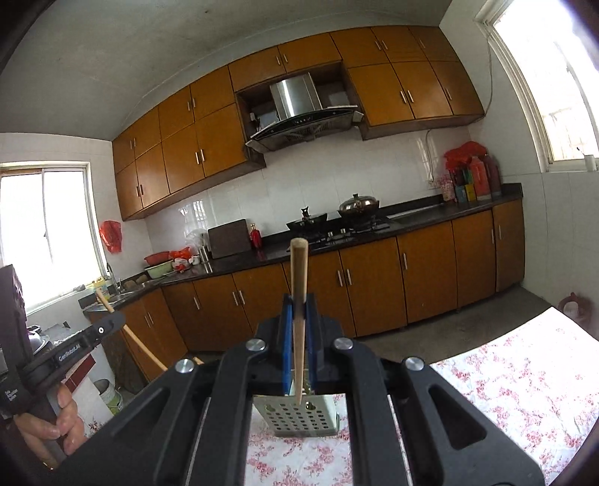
**Question:** What's the camera depth reading for point x=423, y=98? Reply in plain English.
**Answer:** Roughly 1.27 meters.

**Question:** distance from camera to point x=314, y=409? Reply in plain English.
**Answer:** Point x=314, y=409 sits about 0.29 meters away.

**Question:** how far away is point x=314, y=409 from point x=423, y=98
Reply in plain English.
**Answer:** Roughly 1.89 meters.

**Question:** How far away does point x=331, y=276 sit from the point where this was shot? Reply in plain English.
**Answer:** Roughly 1.42 meters from the viewpoint.

**Question:** Say the depth of point x=441, y=337. Reply in plain English.
**Answer:** Somewhere near 1.20 meters.

**Question:** I'd like the distance from the camera to point x=251, y=212. Reply in plain English.
**Answer:** That's 2.01 meters.

**Question:** How far does point x=479, y=356 lie from the point of view of this shot? Reply in plain English.
**Answer:** Point x=479, y=356 sits about 0.35 meters away.

**Question:** Any idea how far point x=251, y=212 is from point x=441, y=337? Reply in plain English.
**Answer:** They're about 1.81 meters apart.

